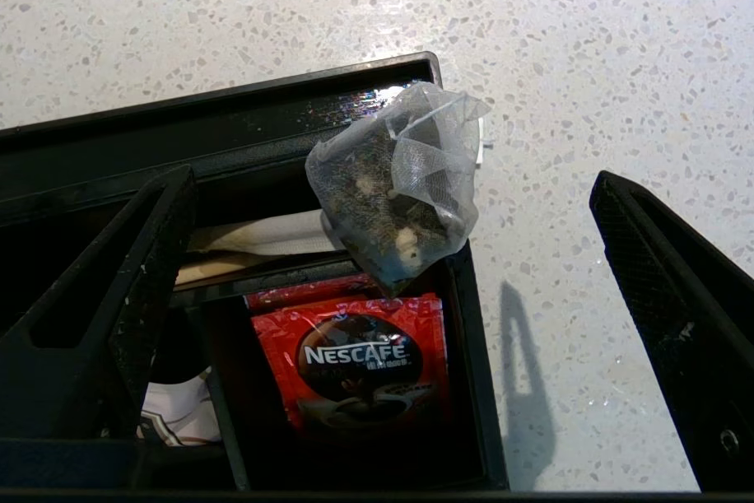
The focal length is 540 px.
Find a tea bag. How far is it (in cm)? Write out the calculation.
Location: (400, 186)
Edge pixels: (373, 114), (459, 250)
Size in pixels = √((459 - 373)² + (250 - 114)²) = 161 px
Real size ≈ 3.9 cm
Depth = focal length · real size / size in pixels = 540 · 3.9 / 161 = 13.1 cm
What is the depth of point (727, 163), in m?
0.222
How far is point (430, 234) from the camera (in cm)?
12.9
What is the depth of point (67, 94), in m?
0.246
